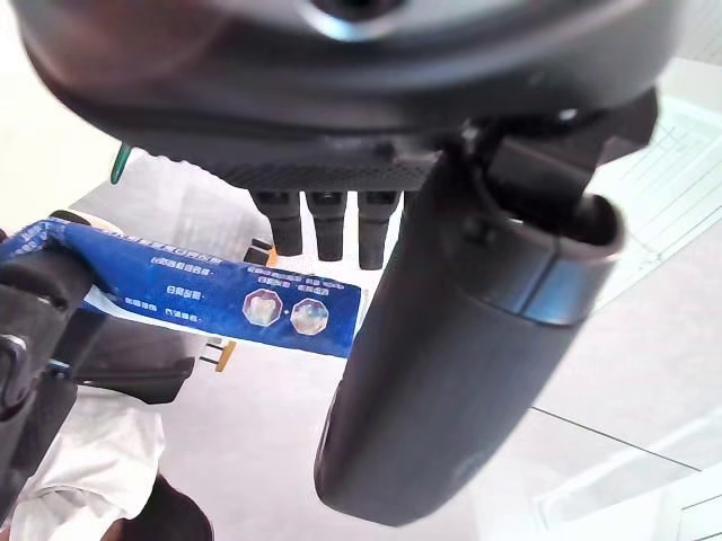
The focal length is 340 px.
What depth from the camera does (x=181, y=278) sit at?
144 mm

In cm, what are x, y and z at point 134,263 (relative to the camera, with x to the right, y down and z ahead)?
(-9.5, -0.9, 14.3)

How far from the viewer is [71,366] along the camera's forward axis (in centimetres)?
16.5

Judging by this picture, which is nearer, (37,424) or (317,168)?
(317,168)

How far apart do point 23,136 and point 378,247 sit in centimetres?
33.3

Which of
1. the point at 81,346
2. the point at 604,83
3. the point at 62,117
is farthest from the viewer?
the point at 62,117

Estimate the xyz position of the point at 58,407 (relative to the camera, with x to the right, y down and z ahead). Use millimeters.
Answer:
(-141, 57, 158)

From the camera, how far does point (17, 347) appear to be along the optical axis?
108 mm

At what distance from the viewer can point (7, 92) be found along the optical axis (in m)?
0.246

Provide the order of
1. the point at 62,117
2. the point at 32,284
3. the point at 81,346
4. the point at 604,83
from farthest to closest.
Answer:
the point at 62,117, the point at 81,346, the point at 32,284, the point at 604,83

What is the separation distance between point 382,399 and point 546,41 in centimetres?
6.2

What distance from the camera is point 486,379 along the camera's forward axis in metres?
0.059

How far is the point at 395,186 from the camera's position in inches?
3.08

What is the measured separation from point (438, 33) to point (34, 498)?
3.211 feet

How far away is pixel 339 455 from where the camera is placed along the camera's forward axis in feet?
0.266

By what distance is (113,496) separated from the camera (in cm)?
69.4

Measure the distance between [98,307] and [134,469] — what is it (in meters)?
0.814

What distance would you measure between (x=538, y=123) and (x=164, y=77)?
5.1 cm

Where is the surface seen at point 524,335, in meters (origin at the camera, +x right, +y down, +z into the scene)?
(0.026, 0.008, 0.054)

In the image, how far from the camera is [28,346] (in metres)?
0.109

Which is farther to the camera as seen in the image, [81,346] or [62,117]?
[62,117]

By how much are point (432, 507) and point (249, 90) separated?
0.090 m

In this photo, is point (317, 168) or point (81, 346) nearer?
point (317, 168)
